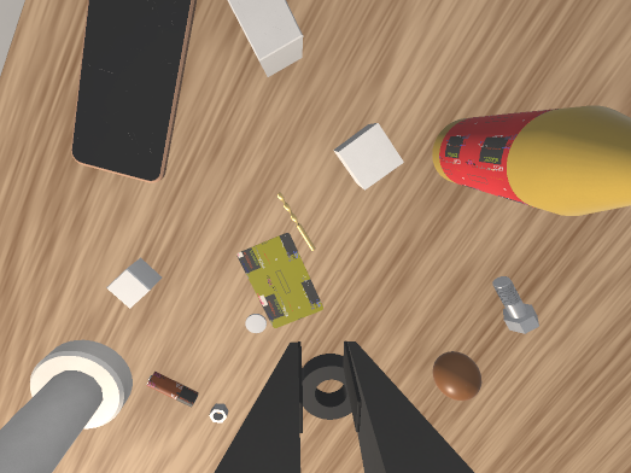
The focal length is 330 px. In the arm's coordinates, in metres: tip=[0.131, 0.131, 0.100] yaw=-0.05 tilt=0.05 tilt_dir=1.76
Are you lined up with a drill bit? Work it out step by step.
Drill bit: at (298, 225)
Going straight down, the gripper lands at: (307, 223)
Error right in the image ≈ -0.008 m
Error up in the image ≈ 0.000 m
Image right, in the arm's axes = (cos(yaw), sin(yaw)) = (cos(-0.05), sin(-0.05)) = (0.999, -0.050)
Image up, in the arm's axes = (-sin(yaw), cos(yaw)) = (0.050, 0.999)
Move = error right · image right + error up · image up = -0.008 · (0.999, -0.050) + 0.000 · (0.050, 0.999) = (-0.008, 0.000) m
New position = tip + move = (0.131, 0.131) + (-0.008, 0.000) = (0.123, 0.131) m
Distance to move = √((-0.008)² + 0.000²) = 0.008 m
Lined up (within 0.02 m)? 0.008 < 0.02, so yes
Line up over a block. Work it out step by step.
Block: at (134, 282)
Going straight down, the gripper lands at: (307, 223)
Error right in the image ≈ -0.150 m
Error up in the image ≈ -0.045 m
Image right, in the arm's axes = (cos(yaw), sin(yaw)) = (cos(-0.05), sin(-0.05)) = (0.999, -0.050)
Image up, in the arm's axes = (-sin(yaw), cos(yaw)) = (0.050, 0.999)
Move = error right · image right + error up · image up = -0.150 · (0.999, -0.050) + (-0.045) · (0.050, 0.999) = (-0.152, -0.037) m
New position = tip + move = (0.131, 0.131) + (-0.152, -0.037) = (-0.021, 0.094) m
Distance to move = √((-0.152)² + (-0.037)²) = 0.156 m
Lined up already (within 0.02 m)? 0.156 ≥ 0.02, so no
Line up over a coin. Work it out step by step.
Coin: at (256, 322)
Going straight down, the gripper lands at: (307, 223)
Error right in the image ≈ -0.050 m
Error up in the image ≈ -0.100 m
Image right, in the arm's axes = (cos(yaw), sin(yaw)) = (cos(-0.05), sin(-0.05)) = (0.999, -0.050)
Image up, in the arm's axes = (-sin(yaw), cos(yaw)) = (0.050, 0.999)
Move = error right · image right + error up · image up = -0.050 · (0.999, -0.050) + (-0.100) · (0.050, 0.999) = (-0.055, -0.097) m
New position = tip + move = (0.131, 0.131) + (-0.055, -0.097) = (0.076, 0.034) m
Distance to move = √((-0.055)² + (-0.097)²) = 0.112 m
Lined up already (within 0.02 m)? 0.112 ≥ 0.02, so no
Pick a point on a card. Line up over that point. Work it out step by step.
Card: at (280, 280)
Going straight down, the gripper lands at: (307, 223)
Error right in the image ≈ -0.025 m
Error up in the image ≈ -0.055 m
Image right, in the arm's axes = (cos(yaw), sin(yaw)) = (cos(-0.05), sin(-0.05)) = (0.999, -0.050)
Image up, in the arm's axes = (-sin(yaw), cos(yaw)) = (0.050, 0.999)
Move = error right · image right + error up · image up = -0.025 · (0.999, -0.050) + (-0.055) · (0.050, 0.999) = (-0.028, -0.054) m
New position = tip + move = (0.131, 0.131) + (-0.028, -0.054) = (0.103, 0.077) m
Distance to move = √((-0.028)² + (-0.054)²) = 0.061 m
Lined up already (within 0.02 m)? 0.061 ≥ 0.02, so no
